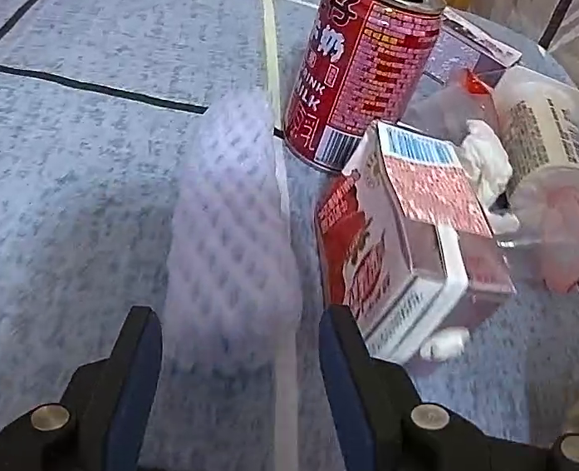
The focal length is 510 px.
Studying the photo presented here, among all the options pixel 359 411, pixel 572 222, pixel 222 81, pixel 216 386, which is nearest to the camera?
pixel 359 411

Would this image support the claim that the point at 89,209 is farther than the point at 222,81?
No

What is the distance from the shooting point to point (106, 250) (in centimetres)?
16.3

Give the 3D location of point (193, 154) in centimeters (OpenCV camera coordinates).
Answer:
(-3.3, -2.8, 17.4)

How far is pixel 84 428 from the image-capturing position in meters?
0.076

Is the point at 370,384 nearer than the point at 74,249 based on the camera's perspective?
Yes

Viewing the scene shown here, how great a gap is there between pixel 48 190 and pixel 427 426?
15.2 centimetres

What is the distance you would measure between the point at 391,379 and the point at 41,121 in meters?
0.176

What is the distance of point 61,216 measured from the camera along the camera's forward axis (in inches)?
6.56

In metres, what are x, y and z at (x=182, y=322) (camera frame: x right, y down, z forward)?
(-0.028, 0.023, 0.133)

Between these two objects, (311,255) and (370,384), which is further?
(311,255)

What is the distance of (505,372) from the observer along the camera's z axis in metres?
0.177

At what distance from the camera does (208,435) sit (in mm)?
132

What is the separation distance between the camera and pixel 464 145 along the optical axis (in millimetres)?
202

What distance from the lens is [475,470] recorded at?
0.226 ft

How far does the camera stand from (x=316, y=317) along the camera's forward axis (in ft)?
0.559

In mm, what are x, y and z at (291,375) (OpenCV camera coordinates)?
(1, 43, 153)

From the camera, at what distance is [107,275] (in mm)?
158

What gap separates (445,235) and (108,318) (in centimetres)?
10.2

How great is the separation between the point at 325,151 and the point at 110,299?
113mm

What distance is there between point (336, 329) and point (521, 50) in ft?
1.457

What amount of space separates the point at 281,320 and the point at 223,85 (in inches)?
6.01

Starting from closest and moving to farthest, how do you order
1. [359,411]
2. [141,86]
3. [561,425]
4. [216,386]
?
[359,411], [216,386], [561,425], [141,86]
